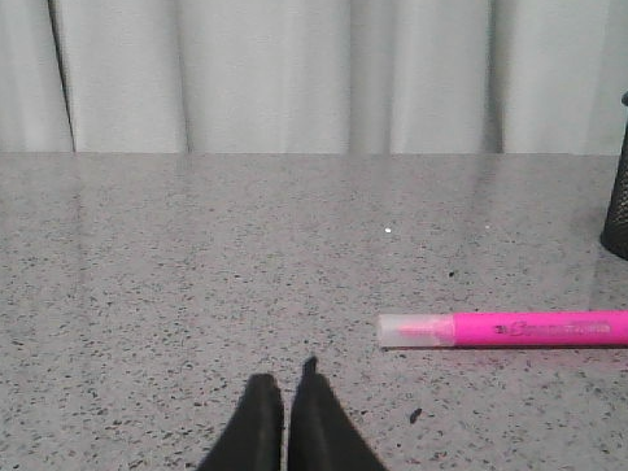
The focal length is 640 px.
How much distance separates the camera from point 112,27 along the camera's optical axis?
563mm

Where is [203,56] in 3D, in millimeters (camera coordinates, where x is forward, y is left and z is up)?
(616, 107, 173)

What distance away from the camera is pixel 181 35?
1.978 feet

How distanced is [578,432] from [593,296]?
0.127 metres

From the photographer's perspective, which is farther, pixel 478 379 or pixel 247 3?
pixel 247 3

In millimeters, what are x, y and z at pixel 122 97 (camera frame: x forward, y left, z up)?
(589, 177, 127)

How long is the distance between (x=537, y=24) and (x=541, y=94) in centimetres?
6.6

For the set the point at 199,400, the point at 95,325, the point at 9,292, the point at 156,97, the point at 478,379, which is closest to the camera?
the point at 199,400

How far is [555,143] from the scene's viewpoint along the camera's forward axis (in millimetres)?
652

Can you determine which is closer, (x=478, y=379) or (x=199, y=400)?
(x=199, y=400)

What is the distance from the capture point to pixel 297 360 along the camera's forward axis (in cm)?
29.3

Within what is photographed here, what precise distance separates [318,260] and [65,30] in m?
0.340

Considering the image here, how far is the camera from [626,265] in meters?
0.402

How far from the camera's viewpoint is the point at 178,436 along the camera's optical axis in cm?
24.3

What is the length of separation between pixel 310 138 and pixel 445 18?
16.4cm

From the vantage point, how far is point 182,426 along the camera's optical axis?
24.7 centimetres

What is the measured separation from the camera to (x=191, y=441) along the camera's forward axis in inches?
9.44

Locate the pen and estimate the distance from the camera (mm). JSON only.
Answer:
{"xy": [517, 328], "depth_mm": 306}
